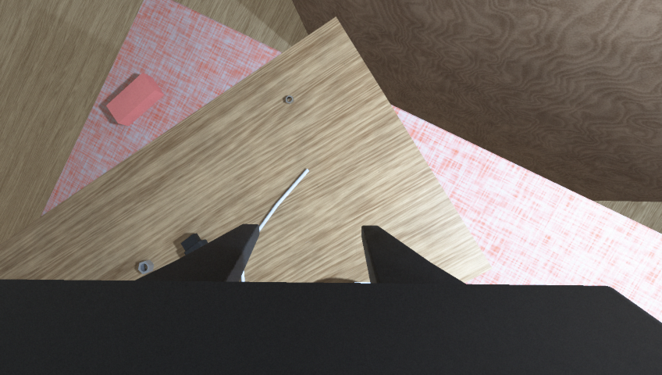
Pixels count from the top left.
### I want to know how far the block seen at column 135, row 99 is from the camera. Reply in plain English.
The camera sees the block seen at column 135, row 99 at a depth of 42.8 cm.

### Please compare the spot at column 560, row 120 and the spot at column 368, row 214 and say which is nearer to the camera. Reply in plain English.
Of the spot at column 368, row 214 and the spot at column 560, row 120, the one nearer the lens is the spot at column 368, row 214.

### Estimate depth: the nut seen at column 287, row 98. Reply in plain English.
In camera coordinates, the nut seen at column 287, row 98 has a depth of 40.6 cm.

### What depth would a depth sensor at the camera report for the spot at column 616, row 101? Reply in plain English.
In this image, the depth of the spot at column 616, row 101 is roughly 54.4 cm.

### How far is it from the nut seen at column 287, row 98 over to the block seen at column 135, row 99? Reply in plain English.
The real-world distance between the nut seen at column 287, row 98 and the block seen at column 135, row 99 is approximately 21.0 cm.

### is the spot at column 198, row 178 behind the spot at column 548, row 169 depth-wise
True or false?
false

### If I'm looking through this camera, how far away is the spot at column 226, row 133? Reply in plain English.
The estimated depth of the spot at column 226, row 133 from the camera is 42.3 cm.

